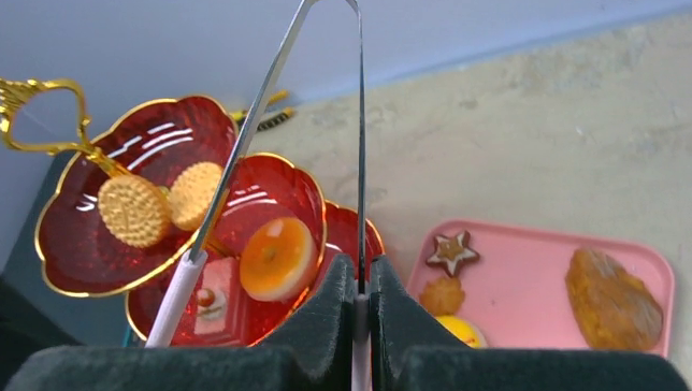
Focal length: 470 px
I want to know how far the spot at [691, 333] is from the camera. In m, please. Looks like 0.340 m.
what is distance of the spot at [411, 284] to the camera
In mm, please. 455 mm from the camera.
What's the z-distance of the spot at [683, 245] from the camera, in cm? The spot at [683, 245] sits about 37.7 cm away.
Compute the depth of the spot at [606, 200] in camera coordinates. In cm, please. It's roughly 42.9 cm from the lens.
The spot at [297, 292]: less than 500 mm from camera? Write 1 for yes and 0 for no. 1
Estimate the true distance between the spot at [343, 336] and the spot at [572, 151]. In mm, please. About 461 mm, straight-line.
